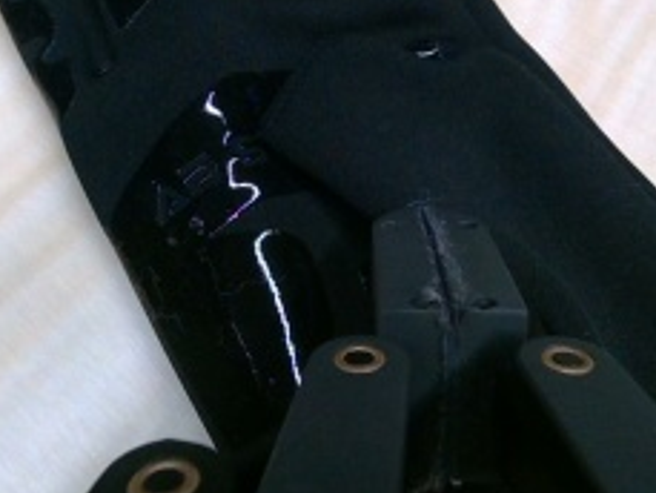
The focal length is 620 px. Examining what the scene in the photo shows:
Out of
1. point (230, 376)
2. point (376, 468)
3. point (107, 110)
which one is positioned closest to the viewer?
point (376, 468)

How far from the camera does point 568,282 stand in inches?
4.01

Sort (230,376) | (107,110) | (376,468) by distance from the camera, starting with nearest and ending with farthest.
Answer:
(376,468) → (230,376) → (107,110)

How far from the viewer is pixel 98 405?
11.3 cm

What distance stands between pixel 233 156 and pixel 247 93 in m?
0.015

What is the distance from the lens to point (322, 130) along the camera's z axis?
11.2 centimetres

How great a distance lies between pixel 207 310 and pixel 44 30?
0.067 metres

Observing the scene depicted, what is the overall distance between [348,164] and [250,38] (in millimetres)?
35

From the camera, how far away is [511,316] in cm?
7.7

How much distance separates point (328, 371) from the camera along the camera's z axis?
0.069m

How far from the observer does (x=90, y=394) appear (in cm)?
11.3

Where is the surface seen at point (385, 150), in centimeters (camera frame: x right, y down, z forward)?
(1.0, -1.7, 11.1)

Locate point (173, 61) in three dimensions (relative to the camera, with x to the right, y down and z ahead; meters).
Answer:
(-0.029, -0.034, 0.116)

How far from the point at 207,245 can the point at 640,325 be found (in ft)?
0.231

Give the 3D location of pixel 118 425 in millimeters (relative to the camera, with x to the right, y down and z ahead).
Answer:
(-36, 31, 111)

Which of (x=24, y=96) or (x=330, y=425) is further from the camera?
(x=24, y=96)

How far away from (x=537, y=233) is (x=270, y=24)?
0.068m

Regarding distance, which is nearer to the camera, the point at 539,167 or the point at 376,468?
the point at 376,468

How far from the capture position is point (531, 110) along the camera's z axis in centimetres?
11.7

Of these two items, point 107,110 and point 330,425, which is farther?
point 107,110

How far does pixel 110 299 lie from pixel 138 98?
36 millimetres

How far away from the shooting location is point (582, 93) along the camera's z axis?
13.9 centimetres

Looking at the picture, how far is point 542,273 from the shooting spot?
0.100m
